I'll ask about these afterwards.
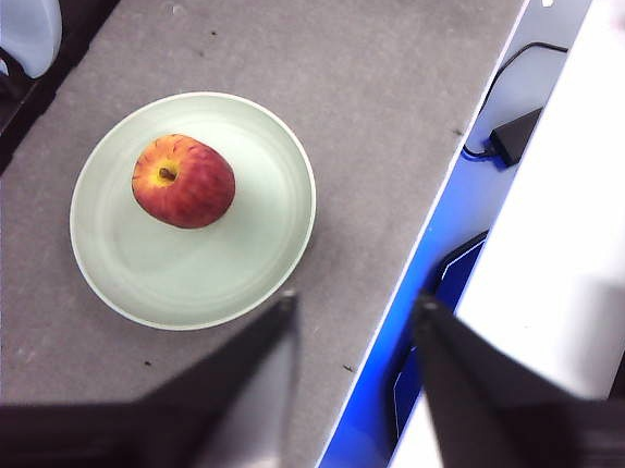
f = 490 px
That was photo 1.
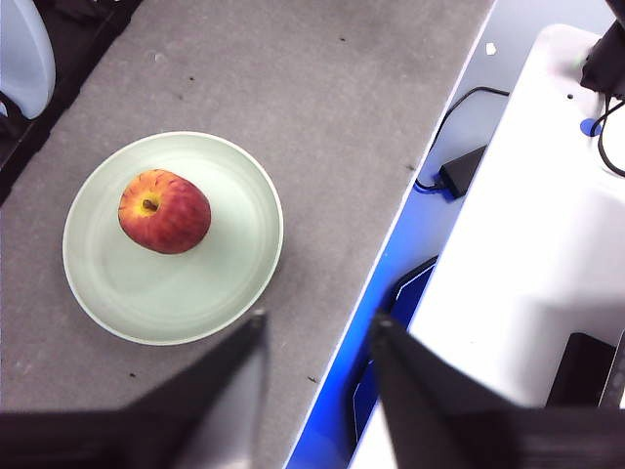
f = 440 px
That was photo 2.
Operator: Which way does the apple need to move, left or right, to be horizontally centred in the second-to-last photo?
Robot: right
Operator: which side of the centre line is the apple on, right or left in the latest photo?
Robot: left
